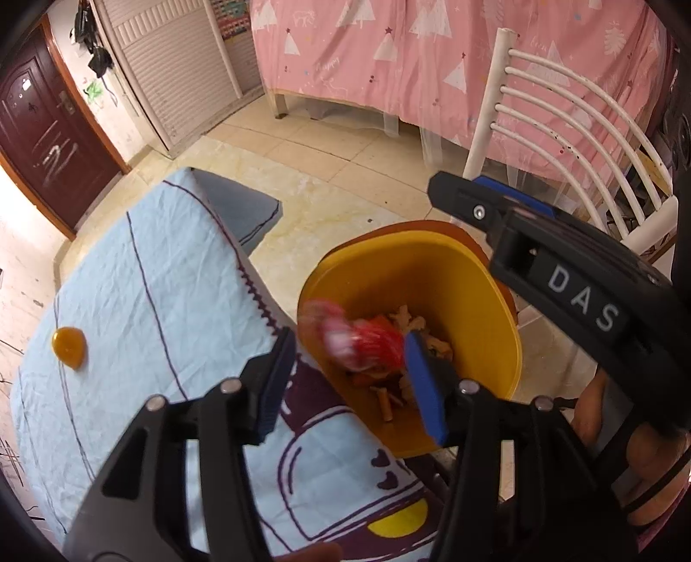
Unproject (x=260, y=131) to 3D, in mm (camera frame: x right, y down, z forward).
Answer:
(-606, -961, 1549)

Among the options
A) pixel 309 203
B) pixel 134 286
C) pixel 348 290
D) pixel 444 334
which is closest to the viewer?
pixel 134 286

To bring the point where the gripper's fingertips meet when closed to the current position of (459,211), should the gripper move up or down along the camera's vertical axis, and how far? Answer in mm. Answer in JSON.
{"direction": "up", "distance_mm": 62}

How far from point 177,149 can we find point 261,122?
2.296 feet

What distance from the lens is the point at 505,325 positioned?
0.24 meters

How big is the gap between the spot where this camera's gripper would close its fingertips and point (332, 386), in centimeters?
2.9

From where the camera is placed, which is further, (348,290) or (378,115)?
(378,115)

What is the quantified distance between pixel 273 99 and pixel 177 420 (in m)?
1.90

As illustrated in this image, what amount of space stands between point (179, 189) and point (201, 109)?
202.1 centimetres

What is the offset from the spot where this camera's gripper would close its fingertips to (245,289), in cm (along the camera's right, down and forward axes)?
(-6.5, -2.5, 2.6)

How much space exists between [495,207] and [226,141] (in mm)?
1941

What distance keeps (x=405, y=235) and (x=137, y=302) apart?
0.28m

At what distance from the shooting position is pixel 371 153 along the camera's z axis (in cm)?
131.1

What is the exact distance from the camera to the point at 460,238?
54.5 centimetres

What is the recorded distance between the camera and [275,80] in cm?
129.6

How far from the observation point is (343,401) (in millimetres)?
132

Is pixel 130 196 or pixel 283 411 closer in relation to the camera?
pixel 283 411

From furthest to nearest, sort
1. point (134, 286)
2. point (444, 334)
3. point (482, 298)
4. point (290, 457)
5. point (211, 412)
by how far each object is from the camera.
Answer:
point (444, 334), point (482, 298), point (134, 286), point (290, 457), point (211, 412)

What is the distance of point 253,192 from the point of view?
0.37 metres

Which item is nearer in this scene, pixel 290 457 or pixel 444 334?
pixel 290 457

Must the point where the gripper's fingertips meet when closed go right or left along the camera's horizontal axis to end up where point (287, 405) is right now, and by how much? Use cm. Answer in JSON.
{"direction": "left", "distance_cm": 3.2}

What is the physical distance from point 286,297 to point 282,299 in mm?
20

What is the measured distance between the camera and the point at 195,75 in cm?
128.7

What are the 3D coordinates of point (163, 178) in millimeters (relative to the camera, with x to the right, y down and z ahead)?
(-1342, -683, 1481)

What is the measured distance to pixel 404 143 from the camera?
52.45 inches

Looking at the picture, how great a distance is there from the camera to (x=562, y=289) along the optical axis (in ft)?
0.14

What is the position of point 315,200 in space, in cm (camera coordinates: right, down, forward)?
(-15.6, -33.7, 119.4)
